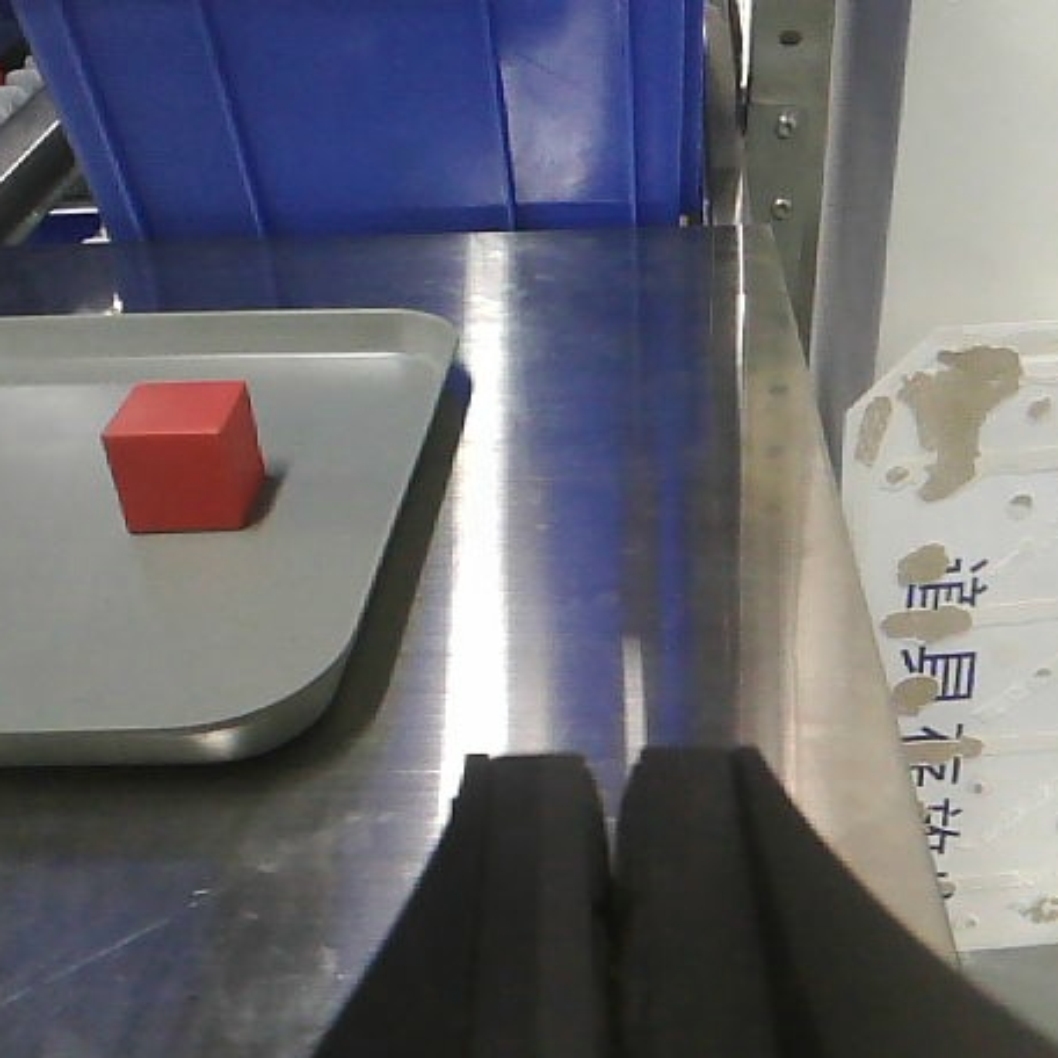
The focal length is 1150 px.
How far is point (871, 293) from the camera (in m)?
0.82
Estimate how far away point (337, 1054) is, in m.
0.07
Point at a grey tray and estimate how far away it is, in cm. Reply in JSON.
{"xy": [40, 636], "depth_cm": 32.7}
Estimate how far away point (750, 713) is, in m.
0.29
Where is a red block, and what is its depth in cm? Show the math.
Location: (184, 458)
Endpoints: (108, 460), (261, 454)
Apparent span = sqrt((261 - 108)^2 + (460 - 454)^2) = 153 px
Real span ≈ 4.7 cm
Distance from the camera = focal length * real span / apparent span = 1150 * 4.7 / 153 = 35.3 cm
